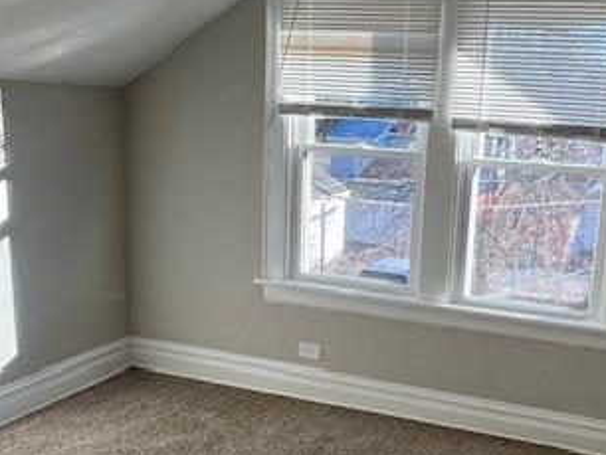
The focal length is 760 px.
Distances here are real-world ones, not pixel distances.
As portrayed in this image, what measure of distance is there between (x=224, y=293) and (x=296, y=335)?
1.45ft

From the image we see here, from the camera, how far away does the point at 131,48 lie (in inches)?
144

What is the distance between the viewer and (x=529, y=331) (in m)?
3.23

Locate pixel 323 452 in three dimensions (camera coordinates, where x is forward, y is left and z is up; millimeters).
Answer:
(3206, -89, -964)

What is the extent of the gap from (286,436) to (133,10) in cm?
190

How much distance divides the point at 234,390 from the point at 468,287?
1.33 meters

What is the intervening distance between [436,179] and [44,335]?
1985 millimetres

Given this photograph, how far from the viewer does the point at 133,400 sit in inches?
150

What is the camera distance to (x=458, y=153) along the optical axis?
10.9 feet

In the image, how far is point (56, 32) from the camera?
3.20m

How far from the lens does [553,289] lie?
129 inches

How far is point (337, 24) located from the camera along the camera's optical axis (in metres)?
3.50

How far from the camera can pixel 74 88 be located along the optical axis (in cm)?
380

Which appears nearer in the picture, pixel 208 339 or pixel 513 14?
pixel 513 14

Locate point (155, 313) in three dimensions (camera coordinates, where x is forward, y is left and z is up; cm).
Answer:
(419, 78, -47)

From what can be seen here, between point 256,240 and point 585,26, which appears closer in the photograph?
point 585,26

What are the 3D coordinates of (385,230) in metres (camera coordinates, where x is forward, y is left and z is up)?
(3.61, -0.40, -0.02)

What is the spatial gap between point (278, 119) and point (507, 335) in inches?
58.3

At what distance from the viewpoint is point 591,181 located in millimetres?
3125

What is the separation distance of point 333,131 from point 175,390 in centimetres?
153
